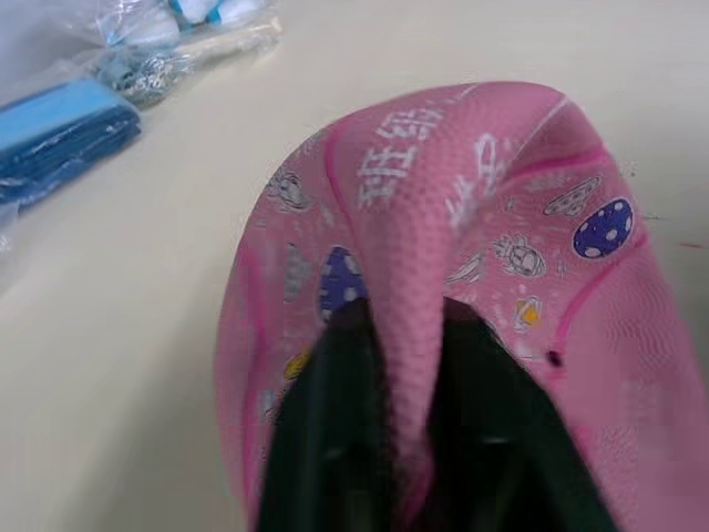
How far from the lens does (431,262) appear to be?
0.208 ft

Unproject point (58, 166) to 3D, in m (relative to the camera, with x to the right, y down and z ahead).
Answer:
(-0.270, -0.095, 0.394)

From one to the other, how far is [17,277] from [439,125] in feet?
1.161

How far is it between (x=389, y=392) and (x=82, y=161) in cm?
44.9

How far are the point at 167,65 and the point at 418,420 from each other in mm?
535

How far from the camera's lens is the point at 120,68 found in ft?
1.544

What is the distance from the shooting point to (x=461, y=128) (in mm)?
75

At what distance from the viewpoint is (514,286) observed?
148 millimetres

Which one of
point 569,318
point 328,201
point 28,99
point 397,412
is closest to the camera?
point 397,412

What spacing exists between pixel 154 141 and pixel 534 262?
15.37 inches

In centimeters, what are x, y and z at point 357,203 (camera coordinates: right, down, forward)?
(0.0, -1.2, 7.6)

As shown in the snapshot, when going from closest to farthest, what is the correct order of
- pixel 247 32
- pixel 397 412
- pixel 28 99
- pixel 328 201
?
pixel 397 412 → pixel 328 201 → pixel 28 99 → pixel 247 32

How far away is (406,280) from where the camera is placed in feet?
0.206

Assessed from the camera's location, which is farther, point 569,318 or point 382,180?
point 569,318

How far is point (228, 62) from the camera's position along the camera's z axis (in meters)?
0.510

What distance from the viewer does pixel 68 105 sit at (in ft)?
1.366

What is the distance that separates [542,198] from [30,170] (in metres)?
0.427

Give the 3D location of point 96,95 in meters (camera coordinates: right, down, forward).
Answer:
(-0.259, -0.176, 0.434)

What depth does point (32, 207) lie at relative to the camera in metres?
0.372

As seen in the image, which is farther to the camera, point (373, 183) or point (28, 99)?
point (28, 99)

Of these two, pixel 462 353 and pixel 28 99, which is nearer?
pixel 462 353

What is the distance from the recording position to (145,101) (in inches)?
18.70
